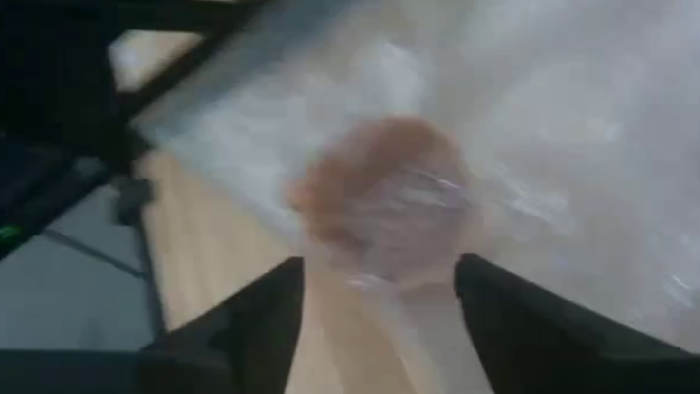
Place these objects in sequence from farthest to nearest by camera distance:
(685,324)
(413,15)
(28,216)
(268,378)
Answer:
(28,216) > (413,15) > (685,324) > (268,378)

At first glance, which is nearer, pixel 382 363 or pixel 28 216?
pixel 382 363

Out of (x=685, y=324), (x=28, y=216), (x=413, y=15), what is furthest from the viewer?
(x=28, y=216)

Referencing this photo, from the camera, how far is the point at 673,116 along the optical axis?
23.2cm

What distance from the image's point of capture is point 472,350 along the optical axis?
0.237 meters

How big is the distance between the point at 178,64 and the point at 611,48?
15.44 inches

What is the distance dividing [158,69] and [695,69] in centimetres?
46.5

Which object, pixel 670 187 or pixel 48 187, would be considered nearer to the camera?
pixel 670 187

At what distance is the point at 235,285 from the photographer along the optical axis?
319mm

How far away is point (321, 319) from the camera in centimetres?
28.1

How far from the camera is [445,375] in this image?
239 millimetres

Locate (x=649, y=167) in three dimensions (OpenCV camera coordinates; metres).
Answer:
(0.179, -0.017, 0.229)

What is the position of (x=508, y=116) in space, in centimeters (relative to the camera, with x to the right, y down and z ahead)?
(11.2, -5.7, 27.0)

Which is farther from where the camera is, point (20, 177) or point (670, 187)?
point (20, 177)

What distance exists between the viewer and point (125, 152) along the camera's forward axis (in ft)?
1.336

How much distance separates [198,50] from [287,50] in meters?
0.103

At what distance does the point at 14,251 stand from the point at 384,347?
0.477 metres

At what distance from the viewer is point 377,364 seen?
10.12 inches

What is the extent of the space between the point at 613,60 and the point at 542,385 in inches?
10.40

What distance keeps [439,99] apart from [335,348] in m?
0.203

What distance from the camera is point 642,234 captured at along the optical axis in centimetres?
22.1

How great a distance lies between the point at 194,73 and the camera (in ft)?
1.343

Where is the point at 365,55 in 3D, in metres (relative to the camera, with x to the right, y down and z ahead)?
(0.014, -0.124, 0.334)
